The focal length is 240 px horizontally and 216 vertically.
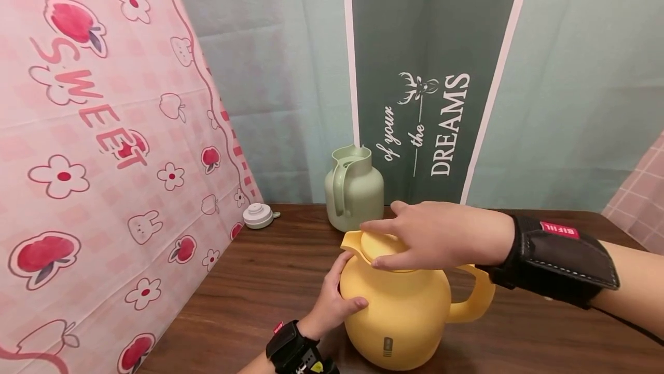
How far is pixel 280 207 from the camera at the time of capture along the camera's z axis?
2.633ft

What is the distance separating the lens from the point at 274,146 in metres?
0.697

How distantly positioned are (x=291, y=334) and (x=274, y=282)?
0.230 metres

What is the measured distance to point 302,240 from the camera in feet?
2.187

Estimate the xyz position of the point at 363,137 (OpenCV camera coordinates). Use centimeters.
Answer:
(10.3, -15.5, 66.7)

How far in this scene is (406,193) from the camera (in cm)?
71.9

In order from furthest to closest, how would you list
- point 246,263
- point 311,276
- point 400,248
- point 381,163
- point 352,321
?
point 381,163 → point 246,263 → point 311,276 → point 352,321 → point 400,248

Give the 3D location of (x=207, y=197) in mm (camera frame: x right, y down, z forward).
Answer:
(-301, 28, 601)

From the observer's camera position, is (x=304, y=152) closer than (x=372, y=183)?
No

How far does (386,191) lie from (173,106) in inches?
23.41

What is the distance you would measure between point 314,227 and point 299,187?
171 millimetres

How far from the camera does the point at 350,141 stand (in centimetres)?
66.8

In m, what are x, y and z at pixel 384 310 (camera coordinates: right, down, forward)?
(0.070, 0.165, 0.291)

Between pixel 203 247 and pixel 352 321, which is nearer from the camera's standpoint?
pixel 352 321

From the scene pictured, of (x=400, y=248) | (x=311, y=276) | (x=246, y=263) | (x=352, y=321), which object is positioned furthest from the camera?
(x=246, y=263)

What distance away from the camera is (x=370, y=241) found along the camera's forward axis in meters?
0.305

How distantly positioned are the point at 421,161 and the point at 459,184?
0.144 meters

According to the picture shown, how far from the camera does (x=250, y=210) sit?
72.0 cm

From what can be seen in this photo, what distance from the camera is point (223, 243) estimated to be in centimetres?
66.5

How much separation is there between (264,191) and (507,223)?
28.79 inches

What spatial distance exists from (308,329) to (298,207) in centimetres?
47.8

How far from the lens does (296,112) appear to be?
0.619 meters

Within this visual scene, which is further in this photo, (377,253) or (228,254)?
(228,254)
